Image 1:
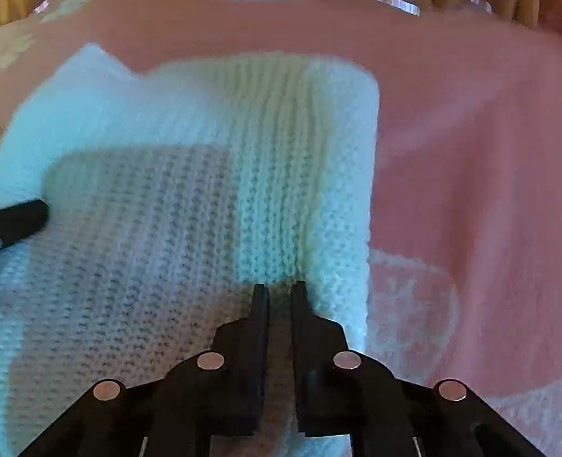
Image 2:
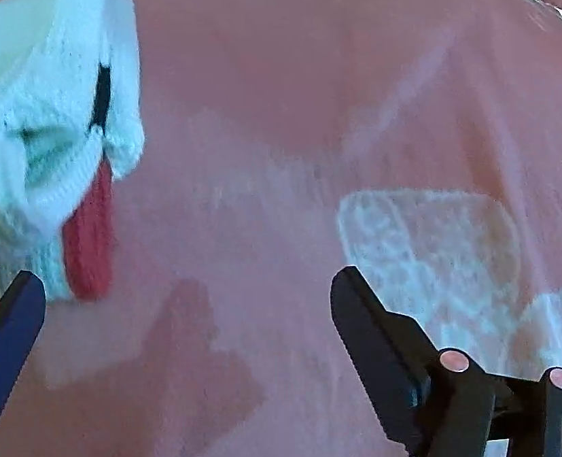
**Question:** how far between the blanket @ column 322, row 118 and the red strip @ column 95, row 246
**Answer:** Approximately 15.2 cm.

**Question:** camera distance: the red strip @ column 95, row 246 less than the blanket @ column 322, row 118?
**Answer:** Yes.

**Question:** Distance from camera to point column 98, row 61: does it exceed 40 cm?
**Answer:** No.

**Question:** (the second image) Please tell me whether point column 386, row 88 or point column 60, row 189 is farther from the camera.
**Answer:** Point column 386, row 88.

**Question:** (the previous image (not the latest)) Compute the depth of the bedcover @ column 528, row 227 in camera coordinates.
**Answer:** Approximately 17.4 cm.

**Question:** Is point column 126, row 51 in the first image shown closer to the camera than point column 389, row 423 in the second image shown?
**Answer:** No.

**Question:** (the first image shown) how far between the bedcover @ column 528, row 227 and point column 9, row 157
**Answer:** Approximately 31.8 cm.

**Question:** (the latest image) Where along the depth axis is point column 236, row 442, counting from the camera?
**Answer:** Approximately 14.2 cm.

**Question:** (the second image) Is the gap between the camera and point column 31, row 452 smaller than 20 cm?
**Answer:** Yes.

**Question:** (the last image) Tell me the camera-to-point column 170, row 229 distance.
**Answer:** Approximately 18.7 cm.

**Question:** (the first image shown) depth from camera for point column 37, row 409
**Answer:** Approximately 10.8 cm.

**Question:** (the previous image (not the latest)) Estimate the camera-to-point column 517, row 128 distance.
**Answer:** Approximately 22.2 cm.

